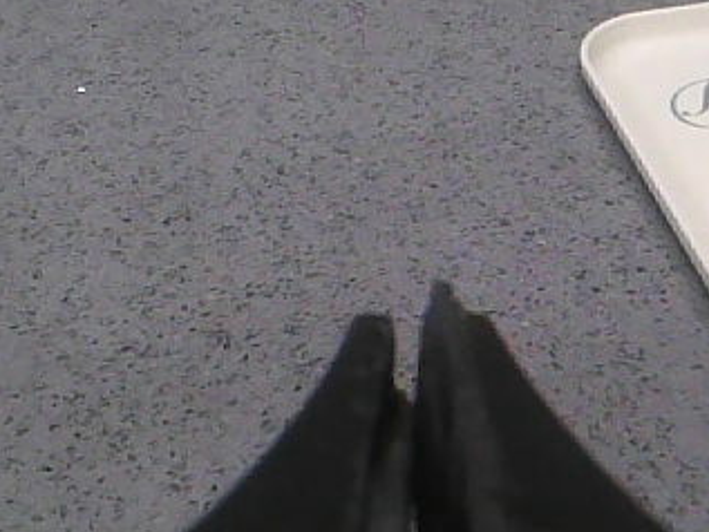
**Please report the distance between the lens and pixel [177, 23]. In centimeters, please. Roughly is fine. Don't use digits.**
forty-nine centimetres

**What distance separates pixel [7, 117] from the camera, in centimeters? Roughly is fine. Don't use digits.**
forty-four centimetres

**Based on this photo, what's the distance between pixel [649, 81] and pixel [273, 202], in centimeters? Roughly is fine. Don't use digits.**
sixteen centimetres

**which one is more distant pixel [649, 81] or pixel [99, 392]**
pixel [649, 81]

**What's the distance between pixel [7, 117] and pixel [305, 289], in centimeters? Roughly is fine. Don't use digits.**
sixteen centimetres

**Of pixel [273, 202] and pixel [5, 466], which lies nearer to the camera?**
pixel [5, 466]

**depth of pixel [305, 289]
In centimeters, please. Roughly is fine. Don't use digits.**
thirty-five centimetres

